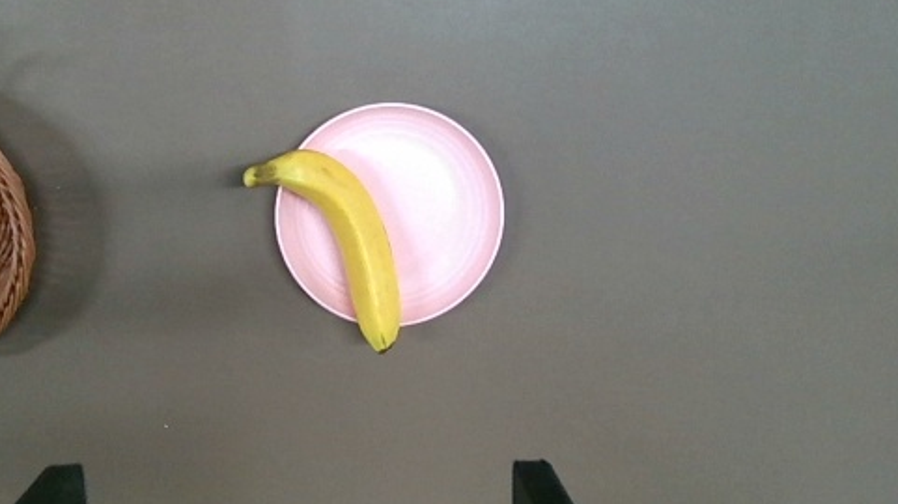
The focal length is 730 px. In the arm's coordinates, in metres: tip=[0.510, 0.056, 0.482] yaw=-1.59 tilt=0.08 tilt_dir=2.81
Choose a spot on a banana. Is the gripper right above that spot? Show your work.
Banana: pixel (316, 176)
Where the gripper would land: (342, 179)
Error right in the image ≈ -0.022 m
Error up in the image ≈ 0.005 m
Image right, in the arm's axes = (cos(yaw), sin(yaw)) = (cos(-1.59), sin(-1.59)) = (-0.019, -1.000)
Image up, in the arm's axes = (-sin(yaw), cos(yaw)) = (1.000, -0.019)
Move = error right * image right + error up * image up = -0.022 * (-0.019, -1.000) + 0.005 * (1.000, -0.019) = (0.005, 0.022) m
Target = tip + move = (0.510, 0.056) + (0.005, 0.022) = (0.515, 0.078) m
Distance to move = sqrt(0.005^2 + 0.022^2) = 0.023 m
Lined up (within 0.02 m)? 0.023 >= 0.02, so no
